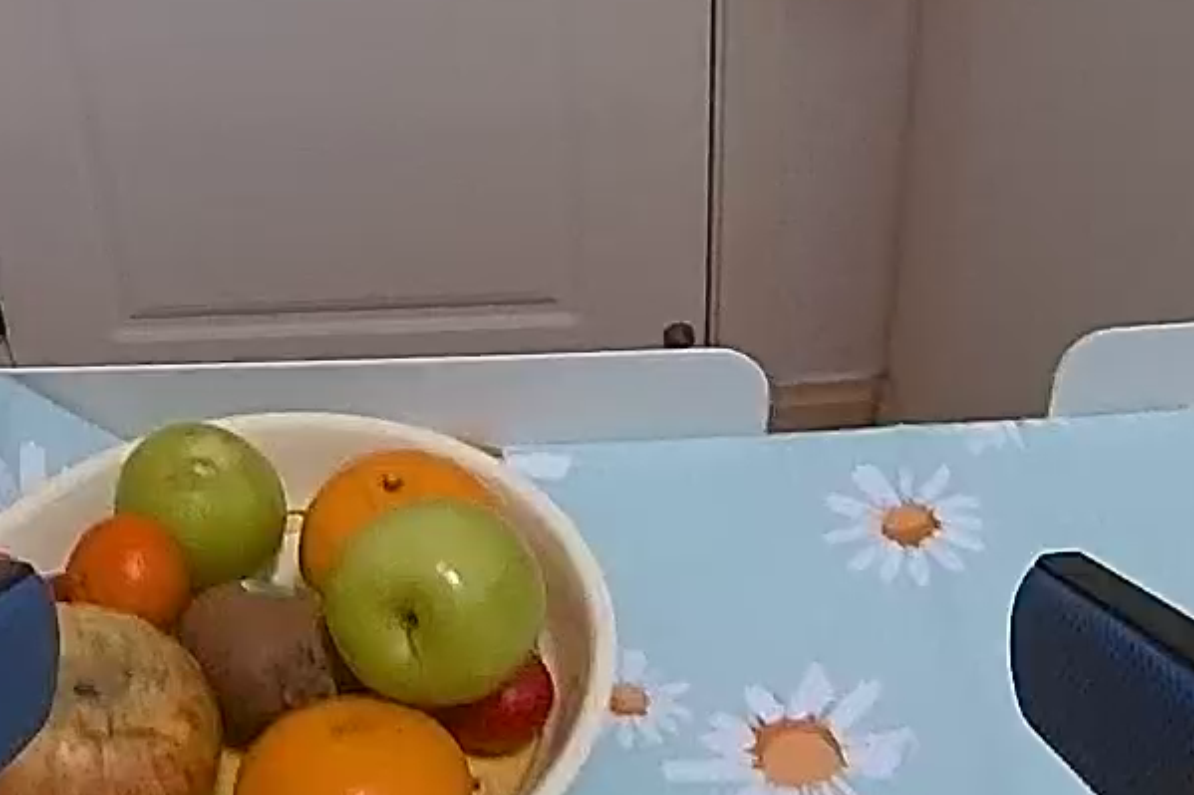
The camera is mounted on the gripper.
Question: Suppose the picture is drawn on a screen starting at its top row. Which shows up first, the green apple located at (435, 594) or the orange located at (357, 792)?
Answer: the green apple

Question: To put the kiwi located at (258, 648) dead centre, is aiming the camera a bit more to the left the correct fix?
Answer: yes

